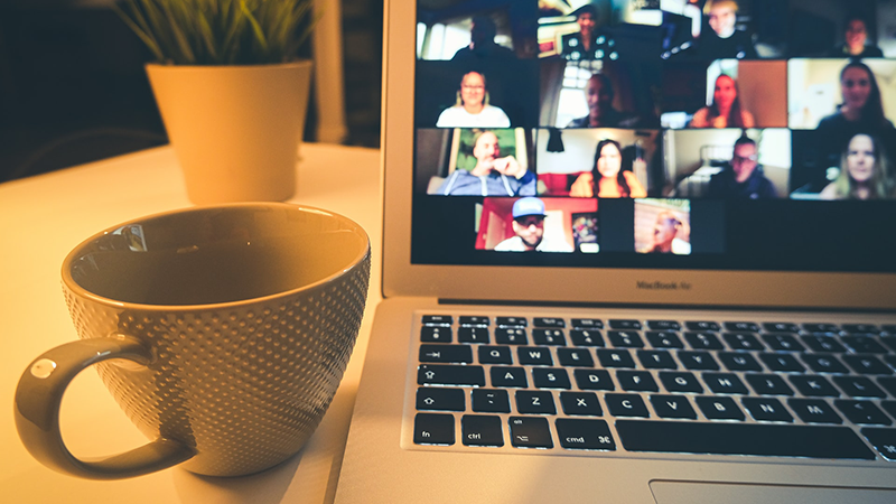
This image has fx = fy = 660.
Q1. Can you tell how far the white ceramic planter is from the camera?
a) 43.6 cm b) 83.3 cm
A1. a)

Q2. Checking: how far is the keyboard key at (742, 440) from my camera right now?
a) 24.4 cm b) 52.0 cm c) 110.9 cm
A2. a)

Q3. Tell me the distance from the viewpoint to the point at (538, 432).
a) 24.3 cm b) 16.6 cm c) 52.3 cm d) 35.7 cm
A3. a)

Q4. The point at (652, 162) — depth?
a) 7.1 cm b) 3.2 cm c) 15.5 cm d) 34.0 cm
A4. d)

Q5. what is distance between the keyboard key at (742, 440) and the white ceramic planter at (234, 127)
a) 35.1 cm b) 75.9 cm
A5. a)

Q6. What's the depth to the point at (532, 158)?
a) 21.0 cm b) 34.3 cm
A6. b)

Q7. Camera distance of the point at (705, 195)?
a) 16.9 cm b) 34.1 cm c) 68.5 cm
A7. b)

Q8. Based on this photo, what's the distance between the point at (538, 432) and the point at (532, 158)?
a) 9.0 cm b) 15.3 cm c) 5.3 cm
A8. b)

